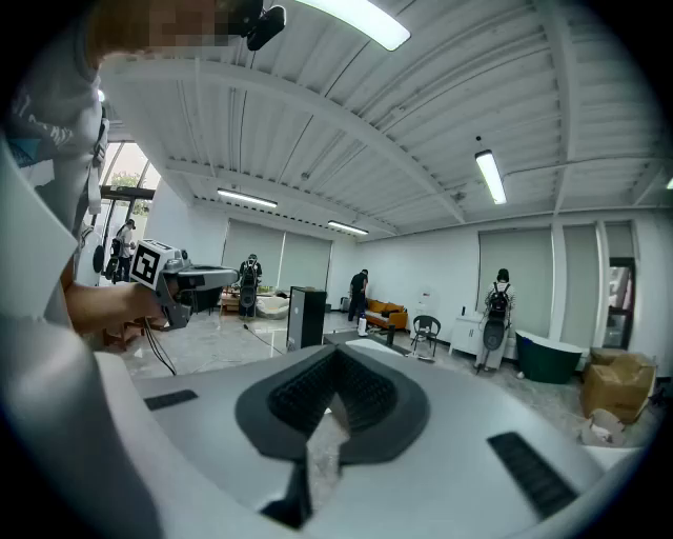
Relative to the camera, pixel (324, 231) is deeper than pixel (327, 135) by three hundred eighty-five centimetres.
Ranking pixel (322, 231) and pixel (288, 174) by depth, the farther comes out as pixel (322, 231).
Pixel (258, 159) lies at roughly one hundred ninety-five centimetres from the camera.
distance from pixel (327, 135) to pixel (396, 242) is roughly three hundred sixty-three centimetres
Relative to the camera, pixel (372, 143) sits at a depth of one hundred thirty-six centimetres.
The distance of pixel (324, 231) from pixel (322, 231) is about eight centimetres.
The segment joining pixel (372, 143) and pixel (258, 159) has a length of one hundred sixty-nine centimetres.
